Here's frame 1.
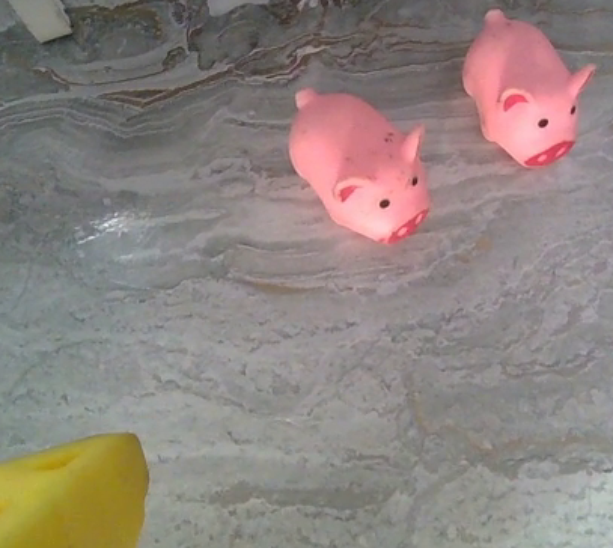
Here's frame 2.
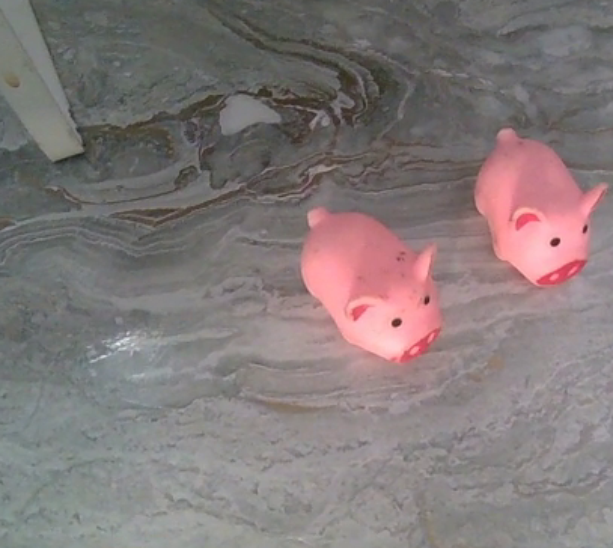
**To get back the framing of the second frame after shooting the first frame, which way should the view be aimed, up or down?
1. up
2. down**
1.

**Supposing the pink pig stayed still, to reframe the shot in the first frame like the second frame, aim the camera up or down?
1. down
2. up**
2.

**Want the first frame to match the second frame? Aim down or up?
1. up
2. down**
1.

